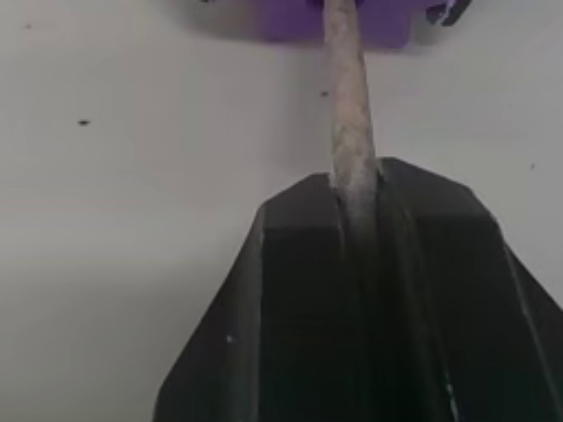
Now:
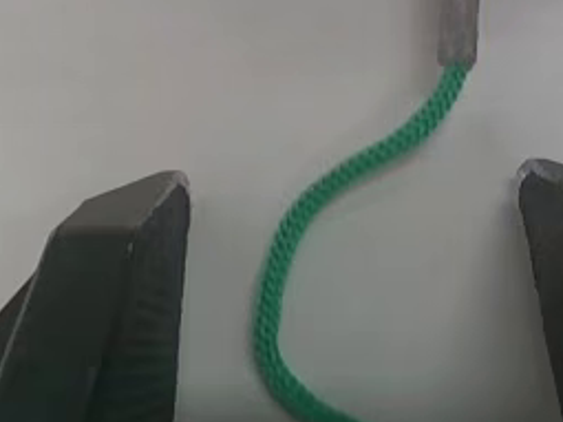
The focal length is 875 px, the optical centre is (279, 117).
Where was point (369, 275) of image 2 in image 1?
hidden
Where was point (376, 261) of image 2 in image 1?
hidden
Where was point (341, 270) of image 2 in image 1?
hidden
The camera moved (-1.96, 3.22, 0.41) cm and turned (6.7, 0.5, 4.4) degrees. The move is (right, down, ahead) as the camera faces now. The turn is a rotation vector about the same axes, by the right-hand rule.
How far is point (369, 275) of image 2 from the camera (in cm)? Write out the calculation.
In image 1: hidden, so can't triangulate
Depth by eye ≈ 9.8 cm
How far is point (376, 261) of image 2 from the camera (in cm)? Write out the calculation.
In image 1: hidden, so can't triangulate
Depth by eye ≈ 9.8 cm
